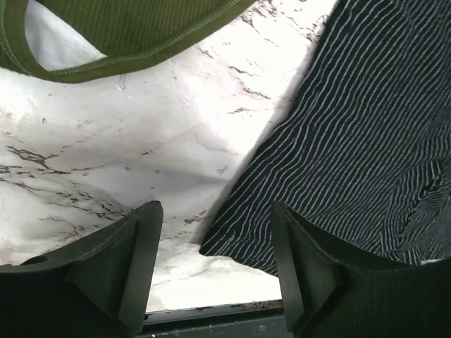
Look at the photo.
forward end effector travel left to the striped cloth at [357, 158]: 5 centimeters
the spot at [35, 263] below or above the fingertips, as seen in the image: below
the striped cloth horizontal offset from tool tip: right by 10 centimeters
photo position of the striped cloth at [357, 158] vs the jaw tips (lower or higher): higher
